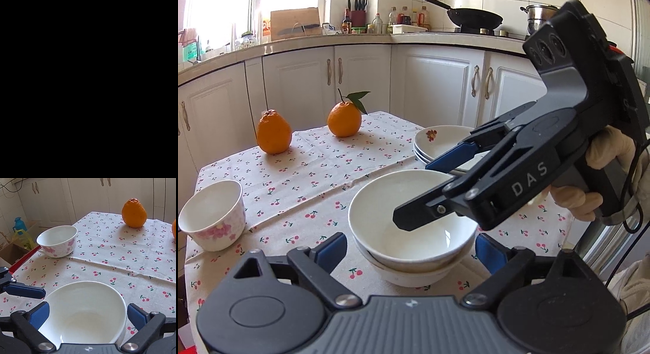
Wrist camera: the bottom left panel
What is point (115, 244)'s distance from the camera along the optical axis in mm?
381

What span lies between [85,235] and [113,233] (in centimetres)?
8.6

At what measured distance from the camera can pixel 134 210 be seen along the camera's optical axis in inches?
15.57

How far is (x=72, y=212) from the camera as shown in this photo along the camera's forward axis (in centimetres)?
138.4

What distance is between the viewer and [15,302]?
0.279 metres

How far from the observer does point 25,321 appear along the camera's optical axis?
0.255 feet

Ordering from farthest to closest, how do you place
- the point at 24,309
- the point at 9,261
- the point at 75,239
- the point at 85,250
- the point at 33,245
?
1. the point at 33,245
2. the point at 9,261
3. the point at 85,250
4. the point at 75,239
5. the point at 24,309

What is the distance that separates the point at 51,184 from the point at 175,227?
132.2cm

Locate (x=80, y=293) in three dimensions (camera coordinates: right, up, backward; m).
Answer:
(-0.009, -0.034, -0.174)

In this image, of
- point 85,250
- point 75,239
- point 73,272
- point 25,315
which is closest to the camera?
point 25,315

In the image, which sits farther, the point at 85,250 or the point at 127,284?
the point at 85,250

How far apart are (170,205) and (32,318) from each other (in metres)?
1.095

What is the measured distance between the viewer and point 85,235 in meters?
0.444

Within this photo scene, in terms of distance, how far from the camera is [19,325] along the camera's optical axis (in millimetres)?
72

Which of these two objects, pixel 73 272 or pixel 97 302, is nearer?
pixel 97 302

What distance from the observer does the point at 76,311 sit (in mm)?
172

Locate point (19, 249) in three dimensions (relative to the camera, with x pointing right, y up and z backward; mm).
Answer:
(-544, 137, -1062)

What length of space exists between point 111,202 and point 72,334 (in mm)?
1149

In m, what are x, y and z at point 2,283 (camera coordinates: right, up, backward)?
(-0.111, -0.021, -0.163)

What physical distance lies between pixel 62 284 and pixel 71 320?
0.142 meters

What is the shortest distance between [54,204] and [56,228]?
46.87 inches

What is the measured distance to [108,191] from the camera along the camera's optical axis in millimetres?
1054

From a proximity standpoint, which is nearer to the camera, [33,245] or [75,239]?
[75,239]
